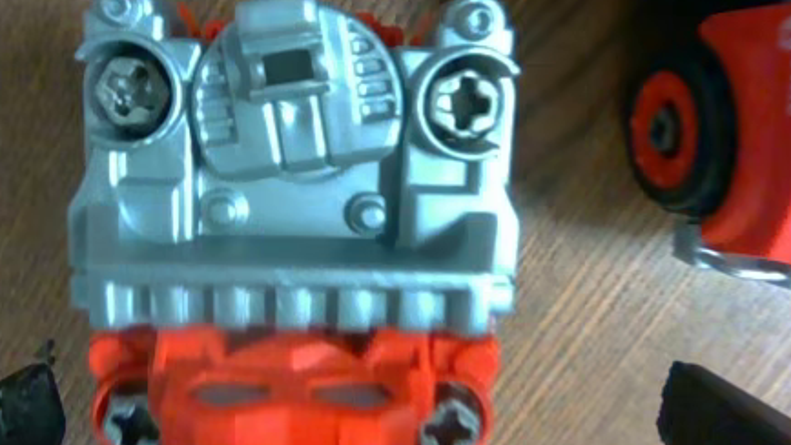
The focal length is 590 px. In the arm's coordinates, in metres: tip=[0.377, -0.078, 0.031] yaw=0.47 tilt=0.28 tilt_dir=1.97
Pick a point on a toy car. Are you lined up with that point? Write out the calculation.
Toy car: at (779, 117)
Spot straight below the gripper: (345, 399)
Offset right in the image ≈ 0.066 m
Offset up in the image ≈ 0.045 m
Image right, in the arm's axes = (cos(yaw), sin(yaw)) = (cos(0.47), sin(0.47)) = (0.892, 0.453)
Image up, in the arm's axes = (-sin(yaw), cos(yaw)) = (-0.453, 0.892)
Move = offset right * image right + offset up * image up = 0.066 * (0.892, 0.453) + 0.045 * (-0.453, 0.892) = (0.038, 0.070) m
New position = tip + move = (0.377, -0.078) + (0.038, 0.070) = (0.415, -0.008) m
Length of the move = sqrt(0.038^2 + 0.070^2) = 0.080 m
Lined up (within 0.02 m)? 0.080 >= 0.02, so no
